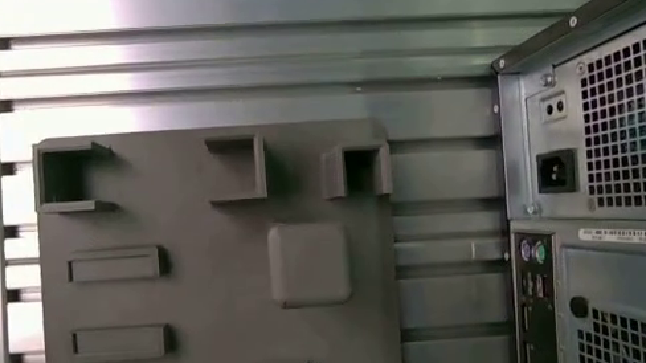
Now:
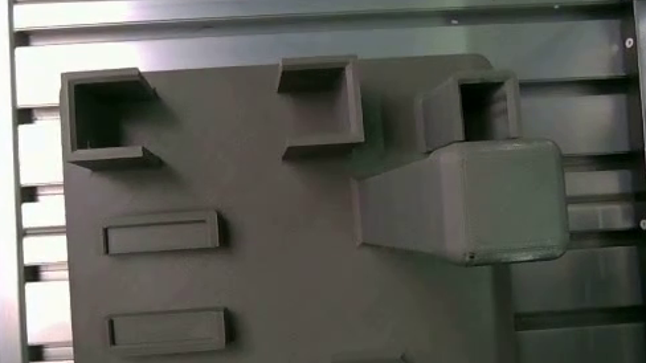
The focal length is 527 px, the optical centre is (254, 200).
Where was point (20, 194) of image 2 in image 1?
[3, 232]
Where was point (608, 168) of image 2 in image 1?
[481, 210]
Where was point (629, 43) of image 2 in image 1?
[496, 108]
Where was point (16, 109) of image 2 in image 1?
[0, 163]
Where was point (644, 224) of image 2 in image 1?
[506, 256]
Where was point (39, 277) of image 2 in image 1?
[18, 298]
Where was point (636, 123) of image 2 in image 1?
[501, 174]
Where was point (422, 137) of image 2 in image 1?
[325, 186]
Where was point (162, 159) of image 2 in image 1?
[116, 204]
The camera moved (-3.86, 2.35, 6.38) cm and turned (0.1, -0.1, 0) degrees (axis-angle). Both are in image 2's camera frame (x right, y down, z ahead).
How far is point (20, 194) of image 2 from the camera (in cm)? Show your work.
In image 1: (3, 232)
Lens distortion: small
Without the rotation = (3, 232) rotated by (-0.1, 0.1, 0) degrees = (4, 233)
Disparity in y = 233 - 194 = 39 px
Pixels from centre = 233 - 200 = 33 px
Depth = (focal length × move down - pixels from centre × move ahead) / disparity = (527 × 2.35 - 33 × 6.38) / 39 = (1238.45 - 210.54) / 39 = 1027.91 / 39 = 26.4 cm
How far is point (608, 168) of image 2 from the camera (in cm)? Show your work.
In image 1: (481, 210)
Lens distortion: small
Without the rotation = (481, 210) rotated by (-0.1, 0.1, 0) degrees = (482, 211)
Disparity in x = 482 - 608 = -126 px
Pixels from centre = 482 - 254 = 228 px
Depth = (focal length × move right - pixels from centre × move ahead) / disparity = (527 × (-3.86) - 228 × 6.38) / (-126) = (-2034.22 - 1454.64) / (-126) = -3488.86 / (-126) = 27.7 cm
